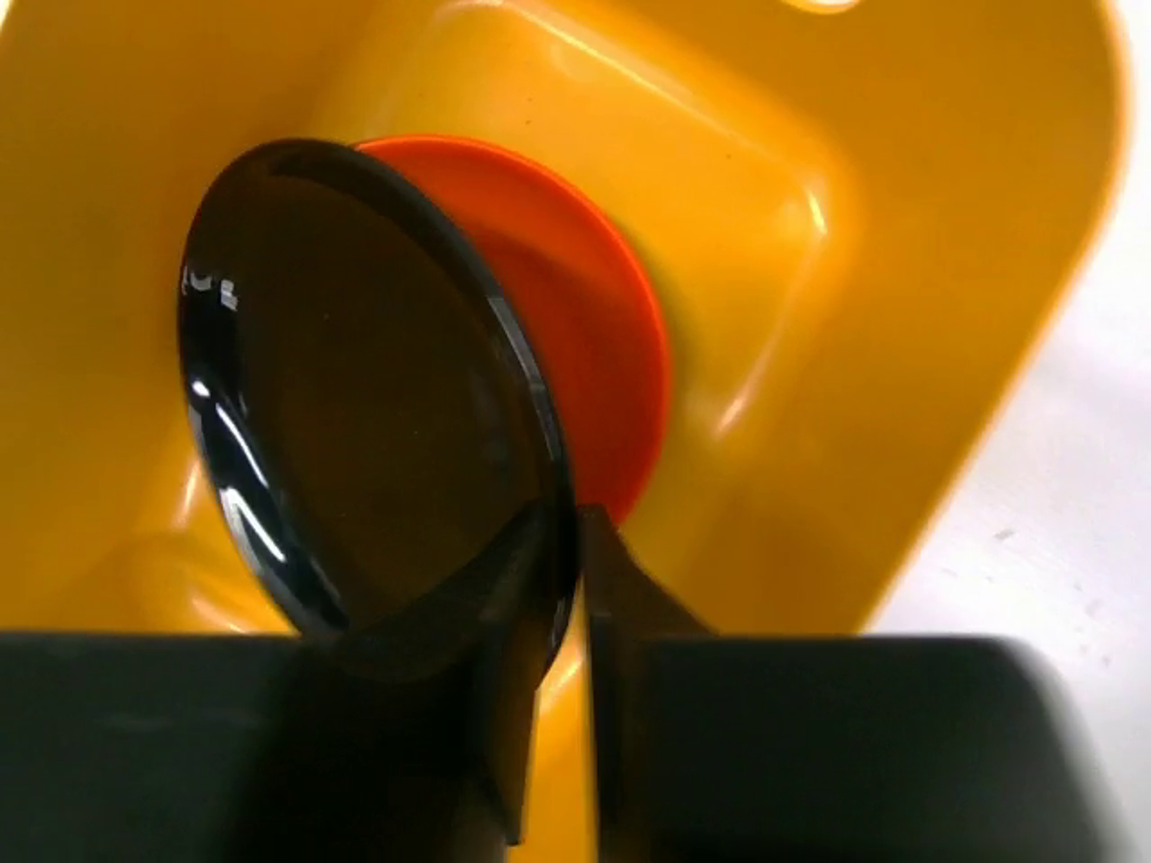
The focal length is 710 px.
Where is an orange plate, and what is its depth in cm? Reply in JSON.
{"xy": [578, 286], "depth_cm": 22.7}
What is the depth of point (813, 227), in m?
0.245
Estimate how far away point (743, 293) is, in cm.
24.9
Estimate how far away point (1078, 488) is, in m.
0.260
